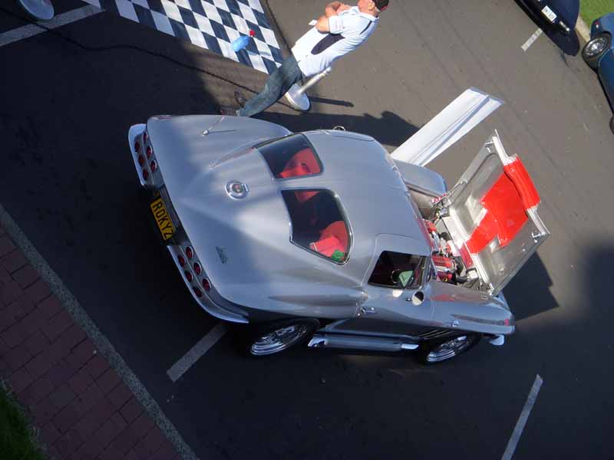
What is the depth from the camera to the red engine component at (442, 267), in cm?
1207.4
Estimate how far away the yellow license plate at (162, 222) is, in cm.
977.2
